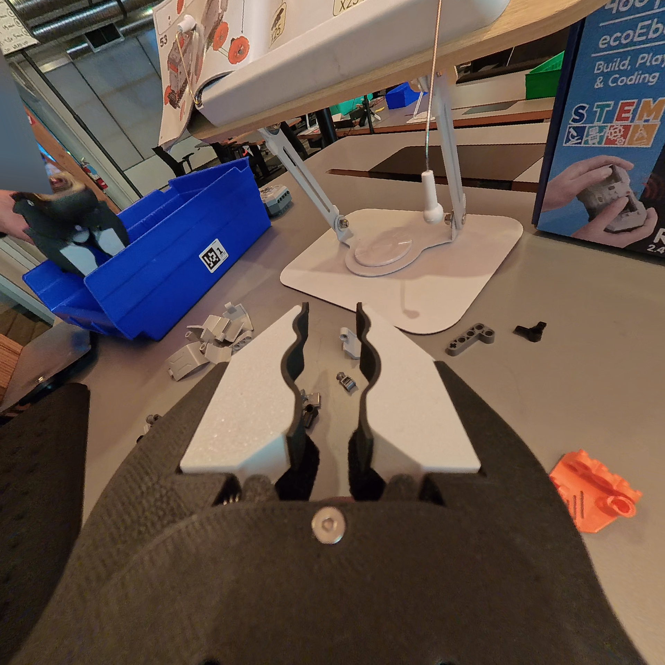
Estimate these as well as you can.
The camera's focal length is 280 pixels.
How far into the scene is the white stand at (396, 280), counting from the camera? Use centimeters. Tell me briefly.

The white stand at (396, 280) is at a depth of 26.9 centimeters.

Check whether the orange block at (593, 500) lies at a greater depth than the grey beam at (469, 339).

No

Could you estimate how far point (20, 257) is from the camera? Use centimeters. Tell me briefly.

Relative to the camera, point (20, 257) sits at a depth of 338.2 centimeters.

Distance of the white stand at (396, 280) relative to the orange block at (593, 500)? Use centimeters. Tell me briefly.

distance from the orange block at (593, 500) to the white stand at (396, 280) is roughly 19.8 centimeters

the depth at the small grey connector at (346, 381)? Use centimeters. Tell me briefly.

The distance between the lens and the small grey connector at (346, 381) is 20.7 centimeters.

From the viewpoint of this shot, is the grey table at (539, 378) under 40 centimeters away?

Yes

